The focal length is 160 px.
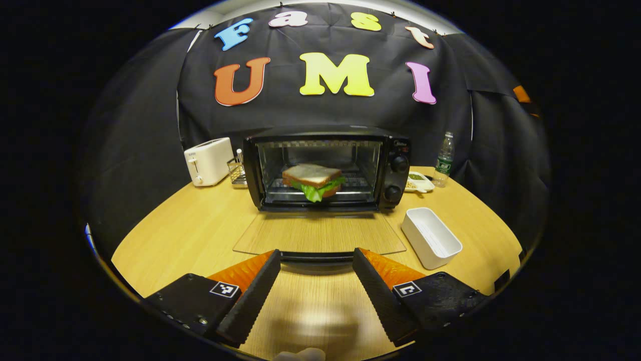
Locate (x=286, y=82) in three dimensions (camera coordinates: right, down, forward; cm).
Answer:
(-13.9, -49.6, 54.8)

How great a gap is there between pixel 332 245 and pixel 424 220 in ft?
0.659

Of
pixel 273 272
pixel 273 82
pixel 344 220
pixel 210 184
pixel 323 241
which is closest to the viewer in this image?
pixel 273 272

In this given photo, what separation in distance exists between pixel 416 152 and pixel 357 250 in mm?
750

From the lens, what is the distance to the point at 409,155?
26.9cm

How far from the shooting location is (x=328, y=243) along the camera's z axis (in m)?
0.262

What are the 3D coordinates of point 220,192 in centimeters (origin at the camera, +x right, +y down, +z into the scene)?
(-30.9, 3.0, 43.6)

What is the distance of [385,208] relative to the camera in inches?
13.49

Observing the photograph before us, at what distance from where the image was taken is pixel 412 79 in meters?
0.511

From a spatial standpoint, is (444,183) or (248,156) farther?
(444,183)

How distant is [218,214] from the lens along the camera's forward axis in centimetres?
33.2

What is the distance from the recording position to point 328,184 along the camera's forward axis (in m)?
0.337

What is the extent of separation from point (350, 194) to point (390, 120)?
50.3 centimetres

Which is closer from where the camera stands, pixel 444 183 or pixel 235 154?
pixel 444 183

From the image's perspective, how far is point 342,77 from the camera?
543 millimetres

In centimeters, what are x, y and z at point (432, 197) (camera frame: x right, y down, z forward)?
(33.6, 4.4, 38.1)

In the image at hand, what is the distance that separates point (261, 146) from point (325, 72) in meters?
0.547

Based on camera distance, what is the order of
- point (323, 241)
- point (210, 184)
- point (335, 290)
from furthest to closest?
point (210, 184)
point (323, 241)
point (335, 290)

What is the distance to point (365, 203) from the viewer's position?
0.325 m

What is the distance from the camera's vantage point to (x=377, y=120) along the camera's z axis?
611mm

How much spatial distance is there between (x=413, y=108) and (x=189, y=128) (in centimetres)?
115.5

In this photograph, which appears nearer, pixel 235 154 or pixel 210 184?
pixel 210 184

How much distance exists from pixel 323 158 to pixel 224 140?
15.66 inches
